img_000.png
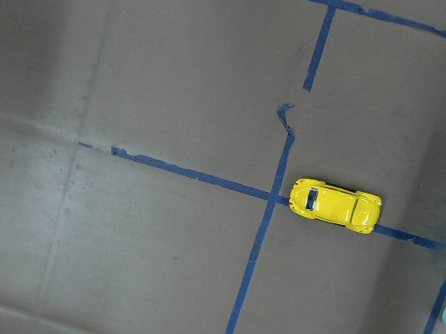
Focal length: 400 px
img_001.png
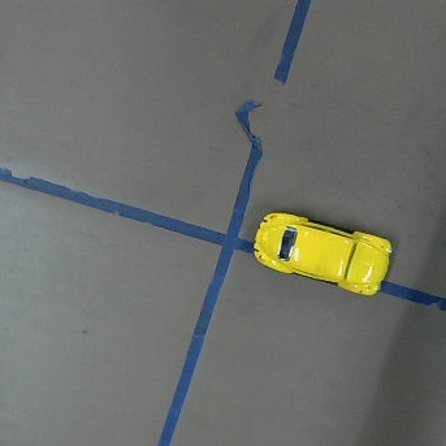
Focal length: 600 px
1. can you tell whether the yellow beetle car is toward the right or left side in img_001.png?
Right
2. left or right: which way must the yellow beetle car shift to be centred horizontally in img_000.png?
Left
